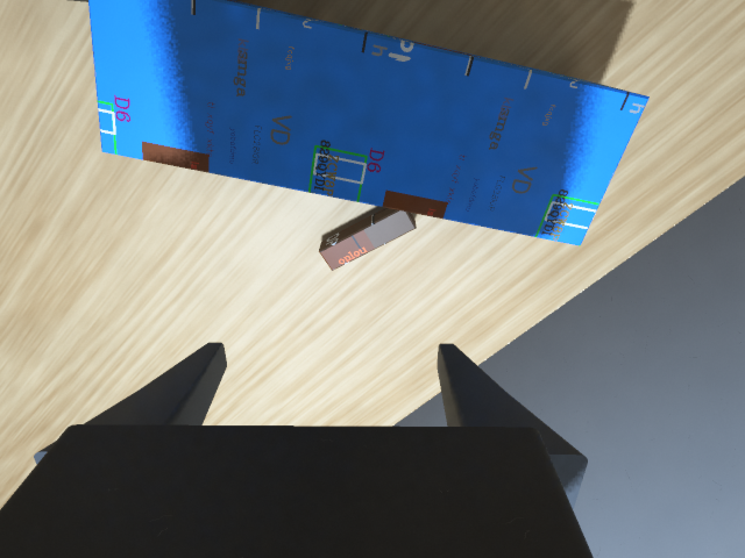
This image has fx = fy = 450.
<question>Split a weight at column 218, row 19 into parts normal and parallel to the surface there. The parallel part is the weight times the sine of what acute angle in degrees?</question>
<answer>0°</answer>
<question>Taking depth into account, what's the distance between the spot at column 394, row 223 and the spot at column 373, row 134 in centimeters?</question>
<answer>7.8 centimeters</answer>
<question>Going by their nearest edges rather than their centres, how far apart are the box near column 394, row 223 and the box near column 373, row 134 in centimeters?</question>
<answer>1.6 centimeters</answer>
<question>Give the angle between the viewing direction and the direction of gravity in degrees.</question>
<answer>29°</answer>
